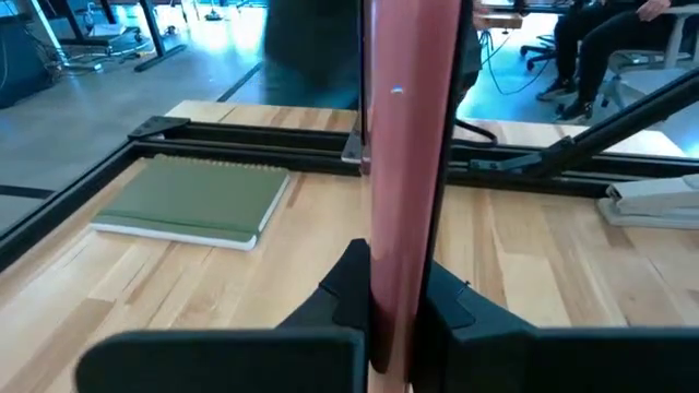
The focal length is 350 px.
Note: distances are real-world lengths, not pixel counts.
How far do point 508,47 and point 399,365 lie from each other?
3809 mm

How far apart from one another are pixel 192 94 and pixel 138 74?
82.8cm

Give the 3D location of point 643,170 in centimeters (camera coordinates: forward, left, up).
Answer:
(42.5, -35.2, 3.5)

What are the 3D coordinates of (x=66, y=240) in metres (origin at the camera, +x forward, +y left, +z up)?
(0.361, 0.295, -0.042)

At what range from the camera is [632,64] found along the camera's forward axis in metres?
1.981

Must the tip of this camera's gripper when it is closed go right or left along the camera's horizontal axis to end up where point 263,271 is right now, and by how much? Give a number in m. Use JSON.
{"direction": "left", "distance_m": 0.092}

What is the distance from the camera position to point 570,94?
251.9 cm

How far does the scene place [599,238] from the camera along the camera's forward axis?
0.353m

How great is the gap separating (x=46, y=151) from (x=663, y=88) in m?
2.913

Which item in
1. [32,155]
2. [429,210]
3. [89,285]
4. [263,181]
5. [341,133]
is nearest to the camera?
[429,210]

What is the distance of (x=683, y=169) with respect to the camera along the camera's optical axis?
0.416 meters

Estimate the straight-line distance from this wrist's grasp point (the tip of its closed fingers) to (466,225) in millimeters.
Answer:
283

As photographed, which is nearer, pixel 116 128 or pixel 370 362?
pixel 370 362

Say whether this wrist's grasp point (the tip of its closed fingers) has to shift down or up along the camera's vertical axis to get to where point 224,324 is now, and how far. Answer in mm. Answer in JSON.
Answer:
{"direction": "down", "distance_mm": 81}

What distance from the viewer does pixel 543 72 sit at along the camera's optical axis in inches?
114.98

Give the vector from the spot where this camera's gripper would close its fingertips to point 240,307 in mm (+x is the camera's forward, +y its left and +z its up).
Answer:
(187, 104, -71)

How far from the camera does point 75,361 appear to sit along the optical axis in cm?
26.0

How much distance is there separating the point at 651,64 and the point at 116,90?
12.431 ft

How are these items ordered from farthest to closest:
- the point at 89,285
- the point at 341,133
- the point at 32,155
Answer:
the point at 32,155 → the point at 341,133 → the point at 89,285

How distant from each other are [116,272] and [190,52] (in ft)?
13.336

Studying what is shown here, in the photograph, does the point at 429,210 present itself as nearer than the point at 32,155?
Yes

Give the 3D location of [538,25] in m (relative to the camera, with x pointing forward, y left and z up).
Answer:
(3.050, -1.617, 1.509)

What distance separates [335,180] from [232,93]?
2676 mm

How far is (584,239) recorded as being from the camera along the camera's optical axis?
35.2 cm

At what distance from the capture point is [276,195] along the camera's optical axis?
1.312 ft

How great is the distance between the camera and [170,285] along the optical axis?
315 millimetres

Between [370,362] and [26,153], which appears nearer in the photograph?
[370,362]
